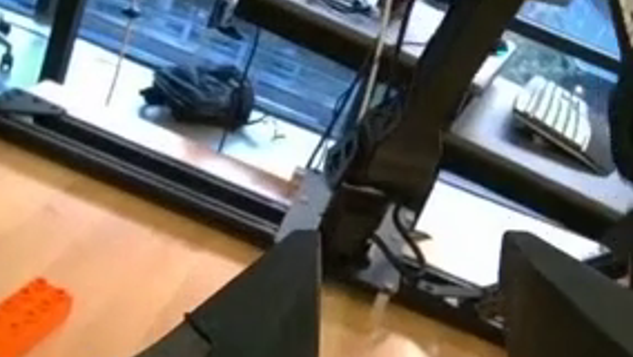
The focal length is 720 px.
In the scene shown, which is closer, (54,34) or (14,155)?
(14,155)

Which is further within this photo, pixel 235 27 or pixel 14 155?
pixel 235 27

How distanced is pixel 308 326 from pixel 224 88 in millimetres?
3082

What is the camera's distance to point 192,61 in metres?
3.491

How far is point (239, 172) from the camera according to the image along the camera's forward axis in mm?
805

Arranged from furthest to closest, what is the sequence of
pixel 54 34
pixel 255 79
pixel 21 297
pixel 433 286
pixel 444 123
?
pixel 255 79 > pixel 54 34 > pixel 433 286 > pixel 444 123 > pixel 21 297

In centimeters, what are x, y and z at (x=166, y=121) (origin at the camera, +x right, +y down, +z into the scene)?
(-61.5, -23.6, 296.8)

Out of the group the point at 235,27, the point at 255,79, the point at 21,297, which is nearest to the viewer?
the point at 21,297

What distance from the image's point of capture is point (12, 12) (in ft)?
11.052

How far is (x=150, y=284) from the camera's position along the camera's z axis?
1.964 feet

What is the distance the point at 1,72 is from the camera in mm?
3002

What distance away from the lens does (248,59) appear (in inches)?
127.16

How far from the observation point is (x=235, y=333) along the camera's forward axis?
74 mm

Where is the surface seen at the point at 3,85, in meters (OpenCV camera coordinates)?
(-1.259, -0.375, 2.913)

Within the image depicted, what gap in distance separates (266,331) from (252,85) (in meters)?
3.247

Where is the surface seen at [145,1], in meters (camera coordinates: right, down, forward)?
(-0.828, -0.864, 3.489)

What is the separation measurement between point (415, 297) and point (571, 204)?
0.429 m

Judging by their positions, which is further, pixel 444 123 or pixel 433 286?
pixel 433 286

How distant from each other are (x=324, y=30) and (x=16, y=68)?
7.702ft

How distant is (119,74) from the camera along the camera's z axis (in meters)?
3.186

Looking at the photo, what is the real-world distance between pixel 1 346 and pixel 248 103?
109.10 inches

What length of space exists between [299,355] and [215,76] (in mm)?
3163

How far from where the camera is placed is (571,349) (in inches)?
2.98
